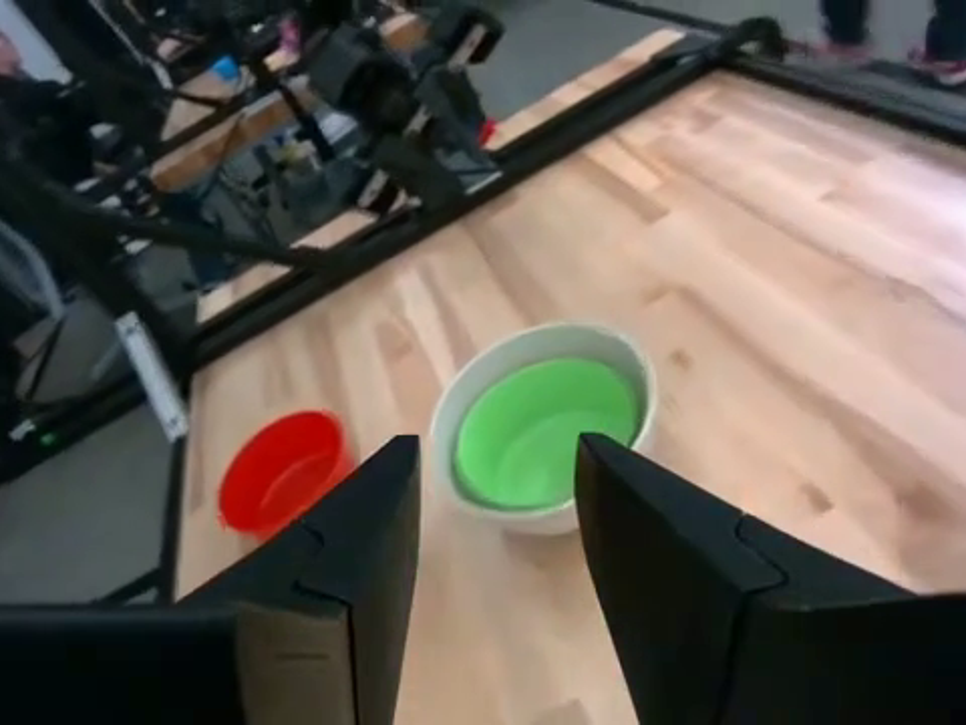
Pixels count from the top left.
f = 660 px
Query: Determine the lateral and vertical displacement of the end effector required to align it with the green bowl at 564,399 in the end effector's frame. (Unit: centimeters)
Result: You'd move 6.8 cm right and 12.8 cm down.
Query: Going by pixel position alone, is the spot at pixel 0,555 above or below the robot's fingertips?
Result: The spot at pixel 0,555 appears below the robot's fingertips in the photo.
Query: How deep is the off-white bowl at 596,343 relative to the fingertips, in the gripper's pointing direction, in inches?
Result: It's 12.1 in.
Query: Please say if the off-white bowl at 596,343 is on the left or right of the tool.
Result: Right.
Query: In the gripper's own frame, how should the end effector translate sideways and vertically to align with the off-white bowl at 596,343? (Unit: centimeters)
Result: Move 8.4 cm right and 8.3 cm down.
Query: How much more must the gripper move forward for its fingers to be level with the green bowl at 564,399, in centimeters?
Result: Roughly 31.9 cm.
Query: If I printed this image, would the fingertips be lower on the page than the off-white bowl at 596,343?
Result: Yes.
